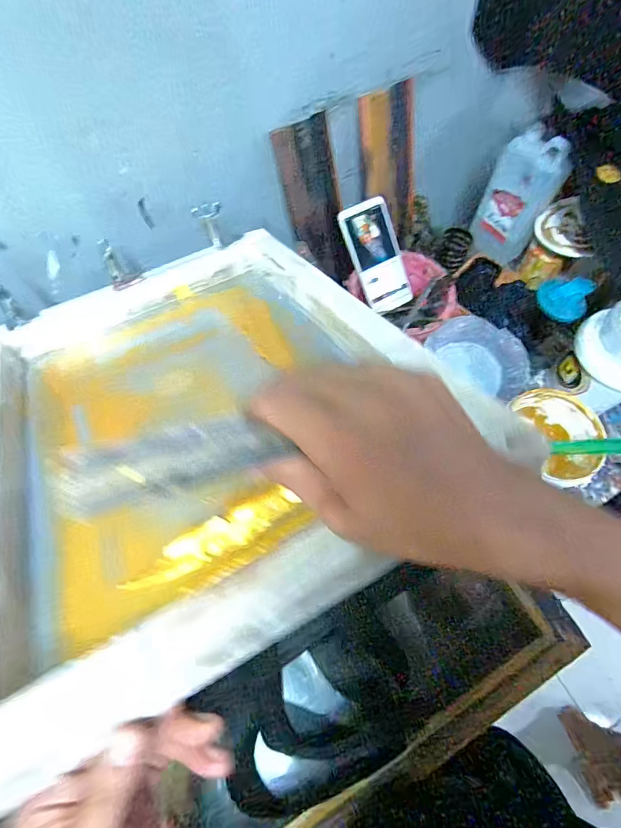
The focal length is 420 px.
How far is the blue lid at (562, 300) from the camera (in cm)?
65.1
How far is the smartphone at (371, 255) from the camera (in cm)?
63.2
